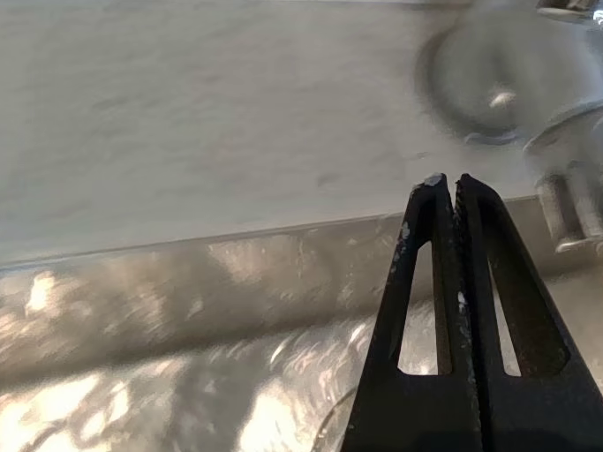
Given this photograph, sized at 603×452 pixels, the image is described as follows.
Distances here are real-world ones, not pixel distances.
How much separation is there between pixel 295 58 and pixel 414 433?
184 mm

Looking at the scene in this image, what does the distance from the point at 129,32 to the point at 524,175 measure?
6.49 inches

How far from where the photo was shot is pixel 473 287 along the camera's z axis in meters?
0.098

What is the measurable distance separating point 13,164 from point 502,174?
0.584 feet

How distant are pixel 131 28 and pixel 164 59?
0.051ft

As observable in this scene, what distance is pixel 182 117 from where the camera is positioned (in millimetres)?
217

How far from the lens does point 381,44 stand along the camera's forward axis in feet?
0.802

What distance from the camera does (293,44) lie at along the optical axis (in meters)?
0.236

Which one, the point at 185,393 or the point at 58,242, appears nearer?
the point at 58,242

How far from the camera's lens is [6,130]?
0.652ft

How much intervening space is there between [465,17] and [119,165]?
0.143m

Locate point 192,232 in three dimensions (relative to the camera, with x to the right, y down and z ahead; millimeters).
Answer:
(-36, 2, 208)

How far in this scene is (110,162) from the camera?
205mm

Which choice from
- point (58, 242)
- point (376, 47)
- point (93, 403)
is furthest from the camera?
point (93, 403)

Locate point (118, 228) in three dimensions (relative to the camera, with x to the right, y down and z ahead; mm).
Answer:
(-58, 1, 202)

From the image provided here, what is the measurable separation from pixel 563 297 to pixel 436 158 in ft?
1.002

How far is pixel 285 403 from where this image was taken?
15.88 inches

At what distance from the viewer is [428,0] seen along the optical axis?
0.252 m

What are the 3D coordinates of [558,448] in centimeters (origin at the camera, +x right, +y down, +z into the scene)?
(3.4, 2.9, 7.1)

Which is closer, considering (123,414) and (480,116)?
(480,116)

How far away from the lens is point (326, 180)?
22.2 cm

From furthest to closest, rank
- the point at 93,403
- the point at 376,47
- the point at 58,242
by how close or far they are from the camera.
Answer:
the point at 93,403 → the point at 376,47 → the point at 58,242
